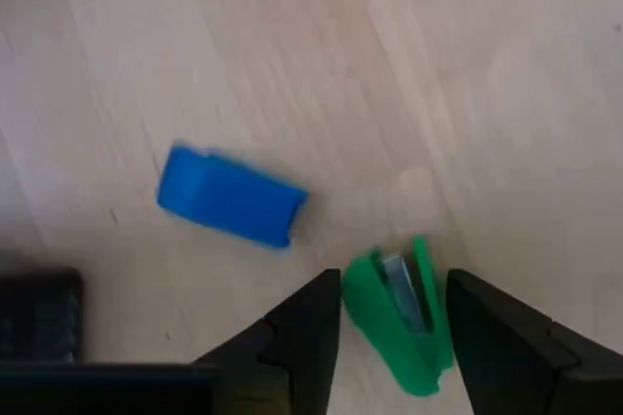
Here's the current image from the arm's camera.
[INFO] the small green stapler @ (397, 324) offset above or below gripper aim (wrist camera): Down 0.010 m
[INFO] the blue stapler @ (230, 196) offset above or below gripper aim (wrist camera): Up 0.023 m
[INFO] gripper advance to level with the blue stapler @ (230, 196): 0.009 m
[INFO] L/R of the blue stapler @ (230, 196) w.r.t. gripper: Left
